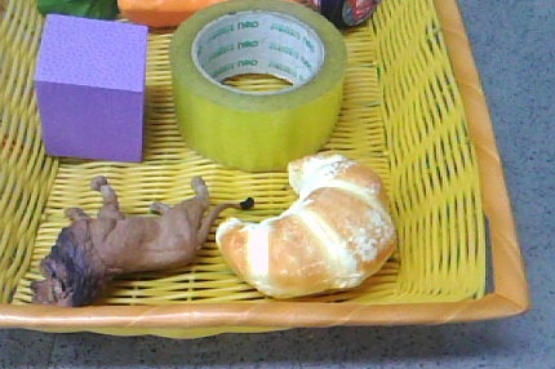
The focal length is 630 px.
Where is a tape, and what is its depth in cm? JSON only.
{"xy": [245, 129], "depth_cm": 37.4}
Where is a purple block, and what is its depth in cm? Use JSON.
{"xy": [90, 65], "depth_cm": 36.3}
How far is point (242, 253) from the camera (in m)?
0.323
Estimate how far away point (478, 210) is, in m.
0.318
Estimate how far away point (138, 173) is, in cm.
40.2
